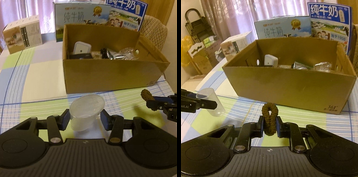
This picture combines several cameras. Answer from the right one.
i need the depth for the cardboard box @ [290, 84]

Looks like 214 millimetres.

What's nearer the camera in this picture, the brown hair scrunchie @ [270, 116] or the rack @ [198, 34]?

Looks like the brown hair scrunchie.

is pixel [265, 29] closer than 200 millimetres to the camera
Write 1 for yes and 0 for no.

0

